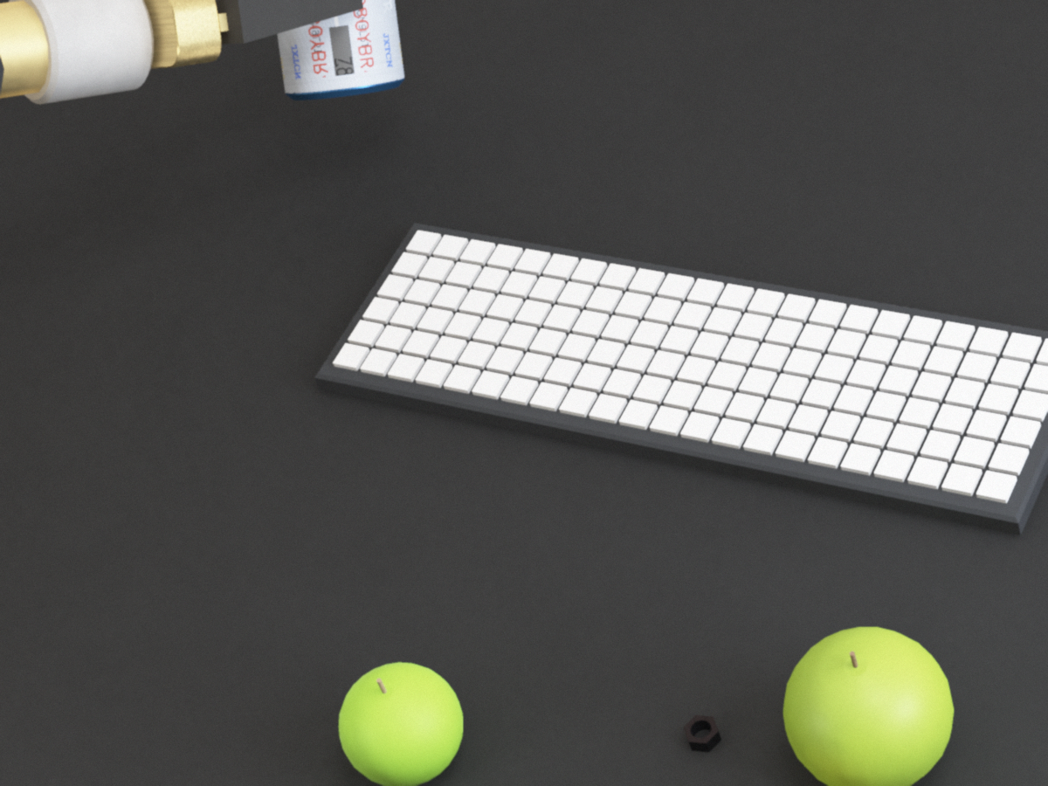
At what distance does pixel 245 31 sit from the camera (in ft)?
4.96

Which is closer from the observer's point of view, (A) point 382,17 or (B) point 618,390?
(B) point 618,390

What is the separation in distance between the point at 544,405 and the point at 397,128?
0.30m

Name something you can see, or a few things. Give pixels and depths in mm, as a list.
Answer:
- nut (699,726): 1336 mm

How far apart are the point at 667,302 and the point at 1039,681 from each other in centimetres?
33.7

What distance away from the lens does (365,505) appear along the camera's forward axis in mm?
1500

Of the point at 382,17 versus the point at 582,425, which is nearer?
the point at 582,425

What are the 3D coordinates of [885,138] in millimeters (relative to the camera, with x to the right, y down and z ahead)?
(217, -153, 1592)

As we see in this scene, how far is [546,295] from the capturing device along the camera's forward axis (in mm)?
1551

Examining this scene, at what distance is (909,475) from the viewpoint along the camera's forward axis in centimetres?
139.6

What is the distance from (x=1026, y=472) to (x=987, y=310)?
0.439 feet

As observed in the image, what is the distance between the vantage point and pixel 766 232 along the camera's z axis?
5.130 ft

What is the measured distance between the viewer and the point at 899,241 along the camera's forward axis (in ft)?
5.02

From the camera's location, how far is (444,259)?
5.226ft

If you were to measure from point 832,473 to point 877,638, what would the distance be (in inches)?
6.55

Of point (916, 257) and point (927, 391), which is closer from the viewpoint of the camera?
point (927, 391)

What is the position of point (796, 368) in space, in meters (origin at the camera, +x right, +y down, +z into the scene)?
(0.151, -0.014, 1.463)

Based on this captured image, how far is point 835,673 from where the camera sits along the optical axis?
1250mm
